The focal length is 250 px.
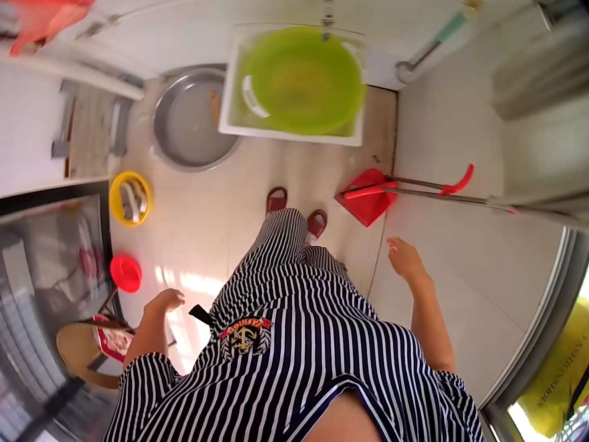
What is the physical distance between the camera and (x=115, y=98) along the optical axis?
0.972m

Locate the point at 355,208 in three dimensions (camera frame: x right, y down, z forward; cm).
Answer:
(31.0, -6.2, 122.6)

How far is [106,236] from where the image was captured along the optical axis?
1.283 metres

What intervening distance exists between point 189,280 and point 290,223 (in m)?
0.974

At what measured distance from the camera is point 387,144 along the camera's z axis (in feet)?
3.888

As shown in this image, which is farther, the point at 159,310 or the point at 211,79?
the point at 211,79

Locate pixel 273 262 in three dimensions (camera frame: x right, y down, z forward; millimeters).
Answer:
(-49, 97, 570)

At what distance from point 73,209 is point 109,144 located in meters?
0.640

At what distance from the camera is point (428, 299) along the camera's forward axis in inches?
15.53

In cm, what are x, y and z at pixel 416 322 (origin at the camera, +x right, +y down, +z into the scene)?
(24.8, 20.1, 42.0)

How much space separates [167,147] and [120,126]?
411 millimetres

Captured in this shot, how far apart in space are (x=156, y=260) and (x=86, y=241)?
0.611m

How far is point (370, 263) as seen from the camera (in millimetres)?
1311

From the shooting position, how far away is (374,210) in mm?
1225

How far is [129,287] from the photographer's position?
4.575 ft

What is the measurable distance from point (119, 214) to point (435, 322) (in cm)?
148.9

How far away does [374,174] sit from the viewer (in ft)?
3.733

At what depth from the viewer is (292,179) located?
1232mm

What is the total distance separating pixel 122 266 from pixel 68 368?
2.811 feet
